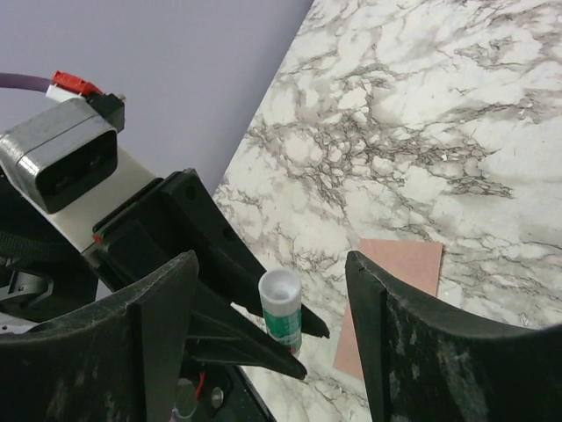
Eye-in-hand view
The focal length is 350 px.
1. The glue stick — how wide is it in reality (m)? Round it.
About 0.02 m
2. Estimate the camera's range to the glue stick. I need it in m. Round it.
About 0.17 m
